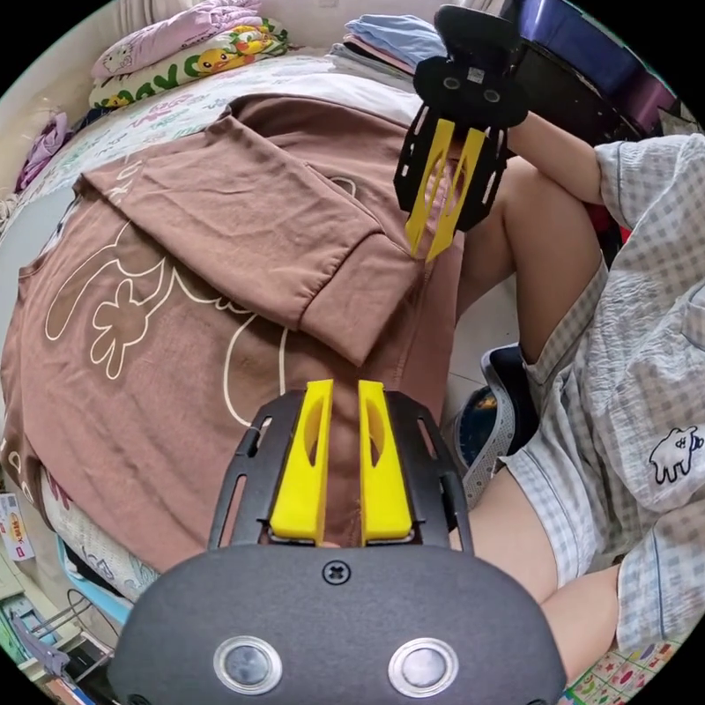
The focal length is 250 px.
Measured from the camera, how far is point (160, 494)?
23.4 centimetres

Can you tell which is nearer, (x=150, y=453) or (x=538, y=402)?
(x=150, y=453)

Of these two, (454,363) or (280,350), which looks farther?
(454,363)

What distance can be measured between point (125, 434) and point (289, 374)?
0.263 meters

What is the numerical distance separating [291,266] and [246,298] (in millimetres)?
76

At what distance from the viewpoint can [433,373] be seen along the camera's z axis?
35.5 cm

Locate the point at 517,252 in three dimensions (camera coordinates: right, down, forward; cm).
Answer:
(42.4, -26.6, 53.2)

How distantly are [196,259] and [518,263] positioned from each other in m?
0.715

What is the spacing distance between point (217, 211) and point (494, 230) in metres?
0.632

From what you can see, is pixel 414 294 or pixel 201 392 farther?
pixel 414 294

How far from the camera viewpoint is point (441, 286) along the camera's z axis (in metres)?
0.394

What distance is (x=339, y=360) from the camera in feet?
1.044

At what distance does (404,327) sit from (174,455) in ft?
1.183

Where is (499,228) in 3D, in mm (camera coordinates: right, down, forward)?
(381, -329, 540)

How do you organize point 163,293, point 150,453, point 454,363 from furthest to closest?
point 454,363, point 163,293, point 150,453

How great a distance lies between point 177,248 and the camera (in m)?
0.316

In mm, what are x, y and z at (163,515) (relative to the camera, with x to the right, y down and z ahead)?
(-259, 215, 227)

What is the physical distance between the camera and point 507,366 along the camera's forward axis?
718 millimetres

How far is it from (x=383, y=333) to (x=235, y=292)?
8.22 inches

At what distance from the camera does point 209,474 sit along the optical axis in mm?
260

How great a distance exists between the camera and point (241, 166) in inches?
14.77

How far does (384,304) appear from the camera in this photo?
32.4 cm

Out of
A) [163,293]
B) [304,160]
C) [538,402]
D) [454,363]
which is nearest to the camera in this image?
[163,293]
